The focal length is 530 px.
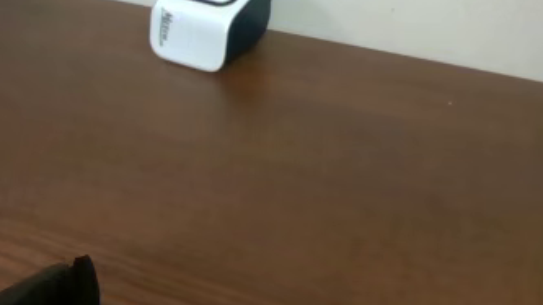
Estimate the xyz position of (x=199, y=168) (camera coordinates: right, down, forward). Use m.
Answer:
(-0.052, 0.011, 0.414)

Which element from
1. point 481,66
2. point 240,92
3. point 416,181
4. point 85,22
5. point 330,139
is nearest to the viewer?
point 416,181

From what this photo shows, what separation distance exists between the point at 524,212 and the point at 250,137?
0.23m

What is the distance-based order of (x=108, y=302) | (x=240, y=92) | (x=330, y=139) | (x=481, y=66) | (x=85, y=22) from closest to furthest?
(x=108, y=302) → (x=330, y=139) → (x=240, y=92) → (x=481, y=66) → (x=85, y=22)

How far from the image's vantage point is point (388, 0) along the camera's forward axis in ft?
1.90

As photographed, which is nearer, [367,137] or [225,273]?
[225,273]

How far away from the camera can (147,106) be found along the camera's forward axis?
487 millimetres

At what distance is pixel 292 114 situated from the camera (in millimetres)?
485

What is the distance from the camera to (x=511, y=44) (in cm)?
55.4

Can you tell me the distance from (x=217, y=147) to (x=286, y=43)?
0.23 m

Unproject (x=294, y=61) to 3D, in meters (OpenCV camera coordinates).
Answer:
(0.026, -0.100, 0.577)

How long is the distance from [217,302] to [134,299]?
4.6 cm

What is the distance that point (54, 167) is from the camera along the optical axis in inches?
16.21

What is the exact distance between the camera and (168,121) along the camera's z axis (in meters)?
0.47

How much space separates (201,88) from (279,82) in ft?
0.25

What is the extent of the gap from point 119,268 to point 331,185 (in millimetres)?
156

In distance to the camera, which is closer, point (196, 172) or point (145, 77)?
point (196, 172)

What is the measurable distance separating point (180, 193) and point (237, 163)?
0.05 metres

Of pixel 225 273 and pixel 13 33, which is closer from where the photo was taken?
pixel 225 273

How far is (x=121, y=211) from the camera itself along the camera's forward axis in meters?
0.37

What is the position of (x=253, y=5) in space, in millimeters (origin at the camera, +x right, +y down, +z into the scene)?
(-18, -154, 551)

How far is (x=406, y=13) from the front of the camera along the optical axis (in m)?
0.58

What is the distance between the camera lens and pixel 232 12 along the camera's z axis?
52.0 cm
